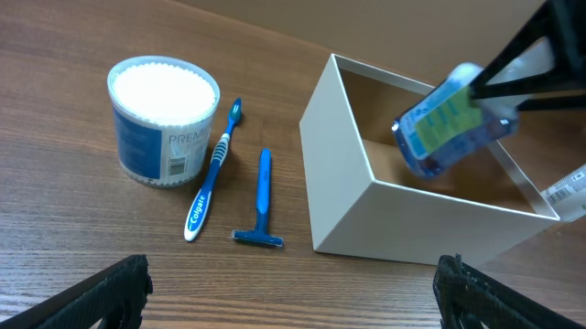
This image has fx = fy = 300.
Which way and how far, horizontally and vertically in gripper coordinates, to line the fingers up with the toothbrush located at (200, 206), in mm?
Move the gripper 77 mm left and 67 mm down.
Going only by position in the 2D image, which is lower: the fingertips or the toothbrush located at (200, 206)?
The fingertips are lower in the 2D image.
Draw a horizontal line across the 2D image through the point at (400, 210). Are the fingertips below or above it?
The fingertips appear below the point at (400, 210) in the 2D image.
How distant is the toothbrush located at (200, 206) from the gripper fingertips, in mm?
Close to 170 mm.
